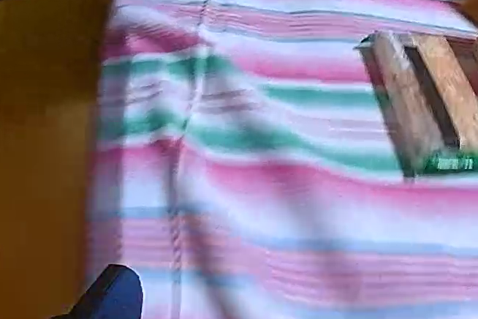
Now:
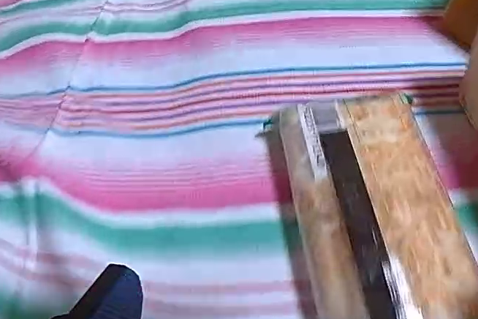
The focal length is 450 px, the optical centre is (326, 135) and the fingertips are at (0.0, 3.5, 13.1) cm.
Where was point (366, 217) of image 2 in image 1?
[432, 88]
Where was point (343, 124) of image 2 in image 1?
[415, 43]
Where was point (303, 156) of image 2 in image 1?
[394, 55]
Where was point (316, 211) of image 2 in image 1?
[402, 84]
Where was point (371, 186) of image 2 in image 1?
[433, 75]
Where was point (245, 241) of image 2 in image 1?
[352, 101]
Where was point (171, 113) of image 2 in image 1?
[290, 28]
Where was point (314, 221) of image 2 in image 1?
[401, 88]
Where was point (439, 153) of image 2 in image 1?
[463, 73]
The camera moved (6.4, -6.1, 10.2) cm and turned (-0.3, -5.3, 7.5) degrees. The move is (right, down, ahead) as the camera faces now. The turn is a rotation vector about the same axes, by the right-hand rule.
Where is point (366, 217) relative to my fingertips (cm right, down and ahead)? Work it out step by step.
In image 1: (432, 88)
Lens distortion: small
Corrected for the turn = (432, 88) rotated by (0.3, 5.3, -7.5) degrees = (470, 68)
Parallax in y = 68 - 217 = -149 px
Pixels from centre = 68 - 135 = -67 px
Depth = (focal length × move down - pixels from centre × move ahead) / parallax = (450 × (-6.1) - (-67) × 10.2) / (-149) = (-2745 - (-683.4)) / (-149) = -2061.6 / (-149) = 13.8 cm
Right of the camera = (x - centre x) × depth / focal length = (366 - 326) × 13.8 / 450 = 1.2 cm
Down from the camera = (y - centre y) × depth / focal length = (217 - 135) × 13.8 / 450 = 2.5 cm
Offset = (right, down, depth) - fingertips = (1.2, 2.5, 13.8) - (0.0, 3.5, 13.1) = (1.2, -1.0, 0.7) cm
Between the fingers? maybe
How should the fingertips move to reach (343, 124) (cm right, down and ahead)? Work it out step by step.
In image 1: (415, 43)
Lens distortion: small
Corrected for the turn = (415, 43) rotated by (0.3, 5.3, -7.5) degrees = (446, 25)
Parallax in x = 446 - 343 = 103 px
Pixels from centre = 446 - 326 = 120 px
Depth = (focal length × move right - pixels from centre × move ahead) / parallax = (450 × 6.4 - 120 × 10.2) / 103 = (2880 - 1224) / 103 = 1656 / 103 = 16.1 cm
Right of the camera = (x - centre x) × depth / focal length = (343 - 326) × 16.1 / 450 = 0.6 cm
Down from the camera = (y - centre y) × depth / focal length = (124 - 135) × 16.1 / 450 = -0.4 cm
Offset = (right, down, depth) - fingertips = (0.6, -0.4, 16.1) - (0.0, 3.5, 13.1) = (0.6, -3.9, 3.0) cm
Between the fingers? no
